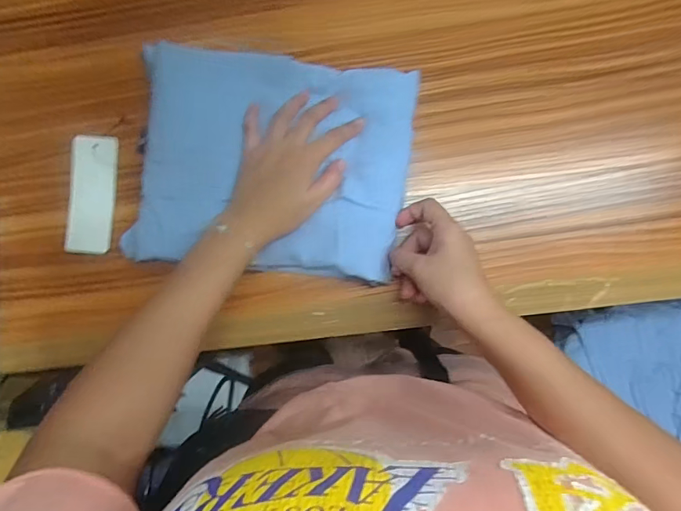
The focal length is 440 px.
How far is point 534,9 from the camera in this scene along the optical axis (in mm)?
483

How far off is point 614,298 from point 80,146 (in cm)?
55.8

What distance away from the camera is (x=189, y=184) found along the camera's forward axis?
0.431 m

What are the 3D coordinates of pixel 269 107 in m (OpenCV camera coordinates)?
(-0.072, -0.147, 0.437)

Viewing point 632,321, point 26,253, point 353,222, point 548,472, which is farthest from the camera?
point 632,321

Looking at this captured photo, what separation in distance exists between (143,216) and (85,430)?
222mm

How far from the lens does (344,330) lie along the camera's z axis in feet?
1.488

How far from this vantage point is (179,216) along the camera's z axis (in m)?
0.429

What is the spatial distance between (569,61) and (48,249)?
0.601 meters

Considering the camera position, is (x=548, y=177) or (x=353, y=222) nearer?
(x=353, y=222)

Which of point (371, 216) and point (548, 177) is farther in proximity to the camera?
point (548, 177)

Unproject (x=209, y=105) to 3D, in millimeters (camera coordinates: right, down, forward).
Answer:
(-131, -149, 430)

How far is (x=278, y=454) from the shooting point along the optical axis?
0.199 meters

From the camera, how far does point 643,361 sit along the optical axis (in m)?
0.914

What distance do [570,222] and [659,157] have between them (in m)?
0.105

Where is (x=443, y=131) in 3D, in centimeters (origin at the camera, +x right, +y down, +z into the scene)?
(10.8, -13.1, 47.8)

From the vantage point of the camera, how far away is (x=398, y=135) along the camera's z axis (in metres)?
0.433

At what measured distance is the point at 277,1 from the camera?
47.1 cm

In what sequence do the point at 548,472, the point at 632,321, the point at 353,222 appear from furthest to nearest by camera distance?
1. the point at 632,321
2. the point at 353,222
3. the point at 548,472

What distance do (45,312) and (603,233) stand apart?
0.584 m

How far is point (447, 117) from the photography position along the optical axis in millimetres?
477

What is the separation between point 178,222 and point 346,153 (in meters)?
0.179

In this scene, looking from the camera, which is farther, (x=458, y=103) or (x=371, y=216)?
(x=458, y=103)
